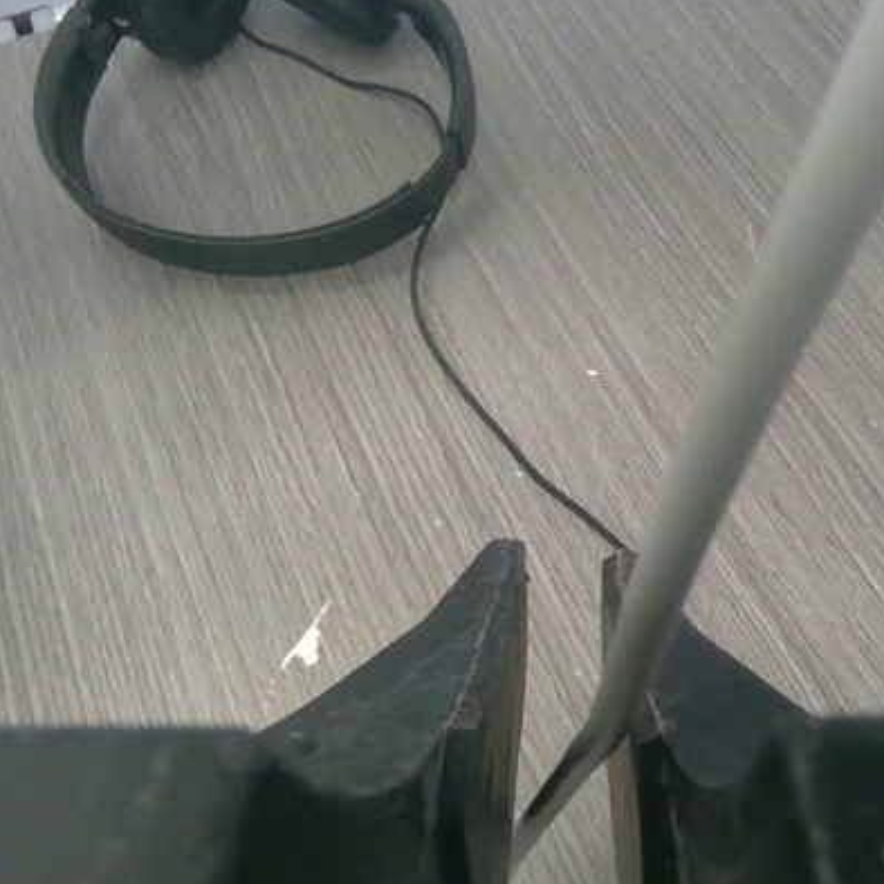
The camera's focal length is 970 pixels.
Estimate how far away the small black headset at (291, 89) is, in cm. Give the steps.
Actual span ≈ 15.9 cm
Endpoints: (37, 89), (472, 89)
Apparent span = 472 - 37 = 435 px
Distance = focal length · actual span / apparent span = 970 · 15.9 / 435 = 35.5 cm
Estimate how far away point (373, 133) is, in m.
0.390
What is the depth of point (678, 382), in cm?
32.9
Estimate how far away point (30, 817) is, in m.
0.032
